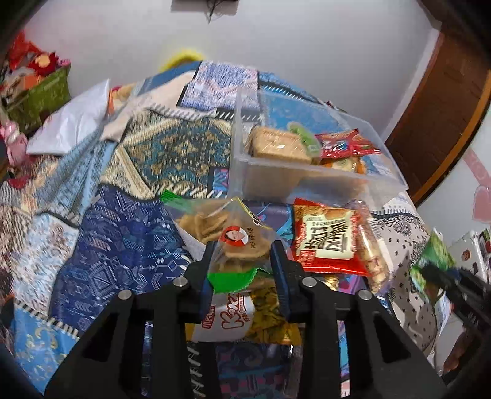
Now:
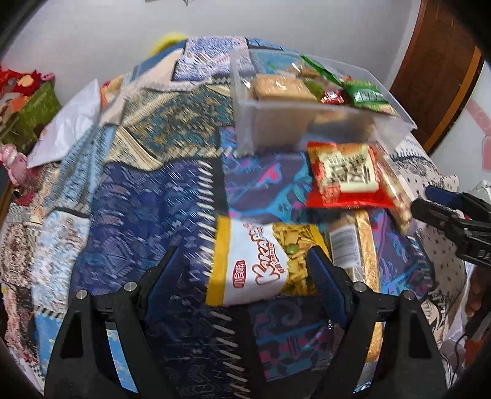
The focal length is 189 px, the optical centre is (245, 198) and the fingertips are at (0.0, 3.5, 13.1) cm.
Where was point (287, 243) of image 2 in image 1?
[255, 296]
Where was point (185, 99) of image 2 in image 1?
[186, 129]
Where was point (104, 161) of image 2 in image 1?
[99, 179]
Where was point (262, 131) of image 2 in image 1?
[253, 184]
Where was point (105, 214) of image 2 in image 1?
[95, 237]
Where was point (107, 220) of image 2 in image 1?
[96, 243]
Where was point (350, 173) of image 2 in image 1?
[328, 240]
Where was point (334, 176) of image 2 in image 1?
[313, 239]
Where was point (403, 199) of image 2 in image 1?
[379, 263]
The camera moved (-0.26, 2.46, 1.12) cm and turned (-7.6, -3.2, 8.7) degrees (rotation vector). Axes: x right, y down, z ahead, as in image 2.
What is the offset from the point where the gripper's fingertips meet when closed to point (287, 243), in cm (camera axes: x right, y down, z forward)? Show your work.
Match in image 1: (255, 296)
Lens distortion: too large to triangulate
Depth by eye ≈ 13.1 cm
Right of the camera ≈ 3.0 cm
Down from the camera ≈ 3.3 cm
From the fingertips = (right, down, depth) − fingertips = (3.0, 3.3, 13.1) − (0.0, 3.5, 13.1) = (3.0, -0.2, 0.0) cm
Would the fingertips close on that exact spot? maybe
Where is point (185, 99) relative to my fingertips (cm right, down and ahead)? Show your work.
Match in image 1: (186, 129)
Lens distortion: too large to triangulate
Depth by eye ≈ 26.6 cm
Right of the camera ≈ -9.8 cm
Down from the camera ≈ -16.0 cm
From the fingertips = (right, down, depth) − fingertips = (-9.8, -16.0, 26.6) − (0.0, 3.5, 13.1) = (-9.8, -19.5, 13.5) cm
Would the fingertips close on that exact spot? no
